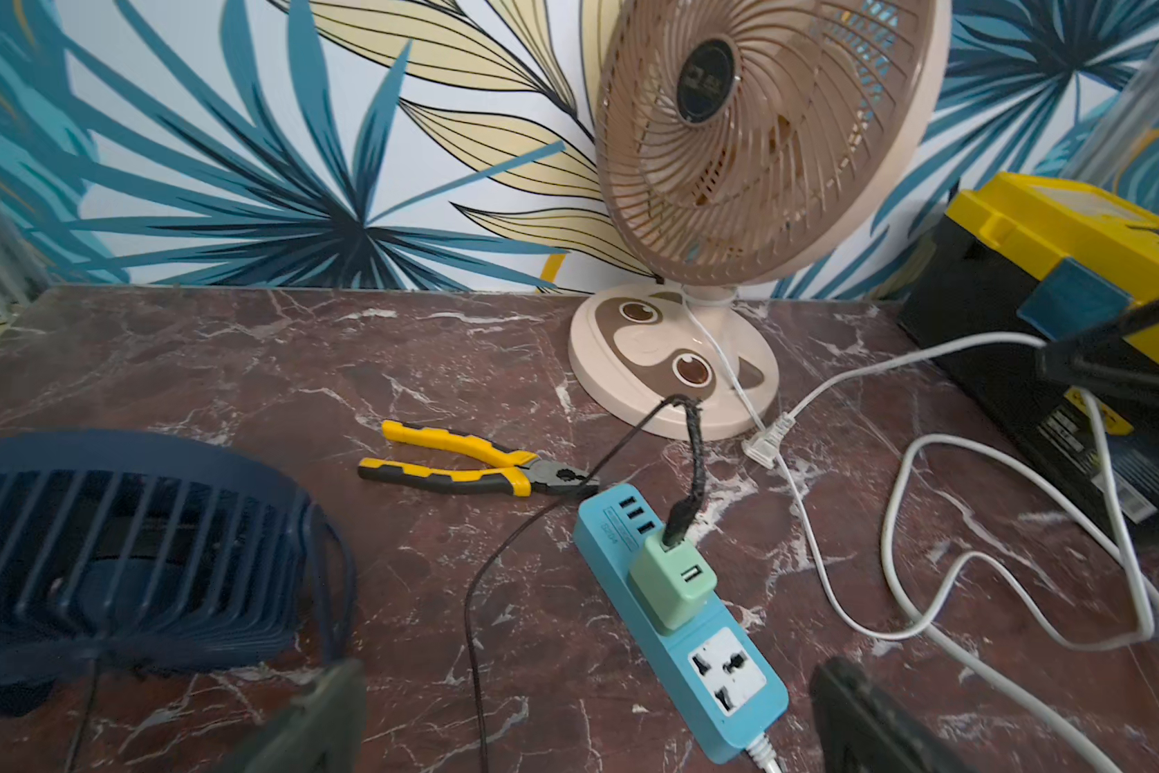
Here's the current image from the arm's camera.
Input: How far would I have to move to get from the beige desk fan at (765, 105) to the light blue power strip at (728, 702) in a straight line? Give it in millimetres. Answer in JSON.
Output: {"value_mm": 338}
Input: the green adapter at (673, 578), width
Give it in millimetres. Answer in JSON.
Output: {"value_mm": 42}
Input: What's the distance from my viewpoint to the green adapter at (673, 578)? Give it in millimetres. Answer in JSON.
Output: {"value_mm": 245}
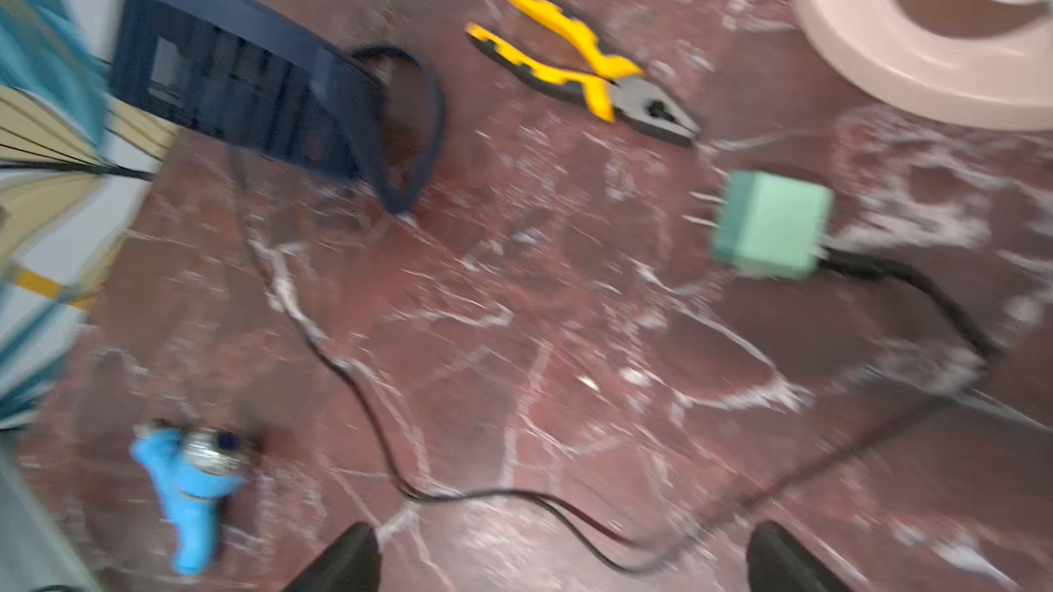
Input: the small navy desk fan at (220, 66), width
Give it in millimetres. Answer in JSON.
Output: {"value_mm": 63}
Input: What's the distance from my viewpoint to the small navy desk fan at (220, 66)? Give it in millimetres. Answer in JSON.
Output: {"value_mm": 209}
